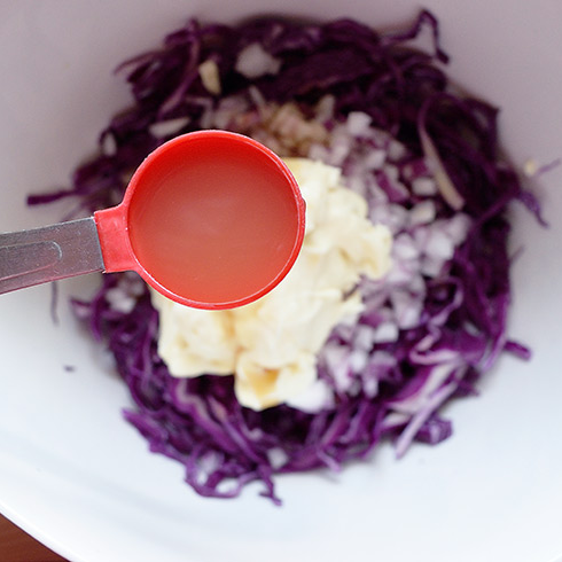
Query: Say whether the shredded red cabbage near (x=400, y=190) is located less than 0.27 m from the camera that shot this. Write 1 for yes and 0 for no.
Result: 0
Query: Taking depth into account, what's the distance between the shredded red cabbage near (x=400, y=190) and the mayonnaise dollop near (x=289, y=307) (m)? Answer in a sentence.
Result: A straight line from the shredded red cabbage near (x=400, y=190) to the mayonnaise dollop near (x=289, y=307) would be 0.067 m long.
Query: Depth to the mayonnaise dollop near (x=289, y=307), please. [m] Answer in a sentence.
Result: In this image, the depth of the mayonnaise dollop near (x=289, y=307) is roughly 0.372 m.
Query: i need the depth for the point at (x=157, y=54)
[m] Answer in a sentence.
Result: As far as I can tell, the point at (x=157, y=54) is 0.379 m from the camera.
